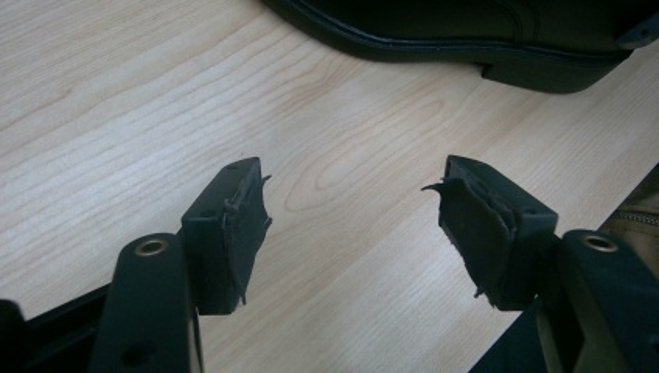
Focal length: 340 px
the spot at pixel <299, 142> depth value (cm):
20
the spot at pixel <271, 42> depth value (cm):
22
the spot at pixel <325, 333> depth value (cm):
18
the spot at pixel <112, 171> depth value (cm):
18
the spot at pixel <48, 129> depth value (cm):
18
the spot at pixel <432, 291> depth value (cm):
19
